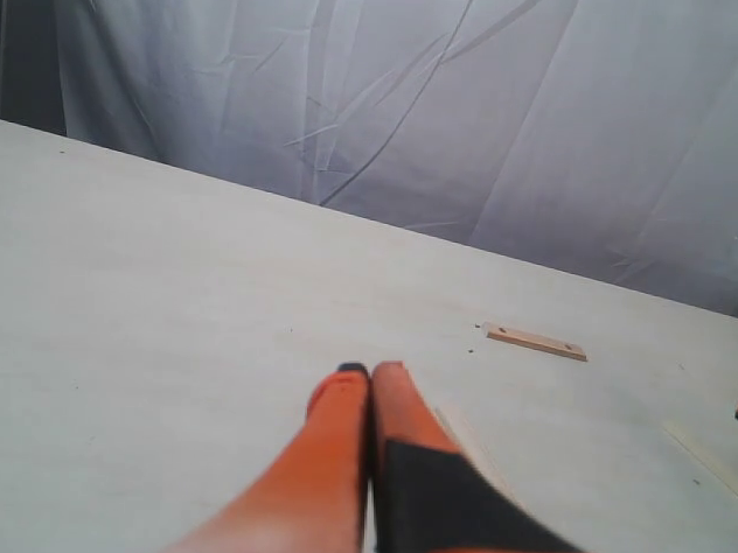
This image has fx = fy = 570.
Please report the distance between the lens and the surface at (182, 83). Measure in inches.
Roughly 31.0 in.
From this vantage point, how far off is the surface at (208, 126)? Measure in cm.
About 80.9 cm from the camera.
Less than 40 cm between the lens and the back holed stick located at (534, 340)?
No
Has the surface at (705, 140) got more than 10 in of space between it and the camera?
Yes
